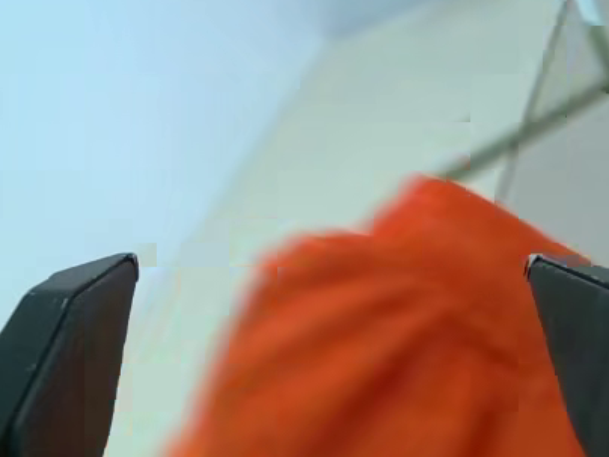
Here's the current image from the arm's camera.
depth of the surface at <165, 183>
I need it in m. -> I'd estimate 0.675 m.
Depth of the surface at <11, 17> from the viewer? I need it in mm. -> 568 mm.
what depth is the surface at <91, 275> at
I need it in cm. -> 8.4 cm, roughly.
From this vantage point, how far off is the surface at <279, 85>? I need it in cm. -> The depth is 82.2 cm.
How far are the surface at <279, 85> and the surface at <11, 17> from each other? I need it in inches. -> Straight line: 14.1 in.
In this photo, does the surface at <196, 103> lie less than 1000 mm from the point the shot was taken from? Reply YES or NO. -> YES
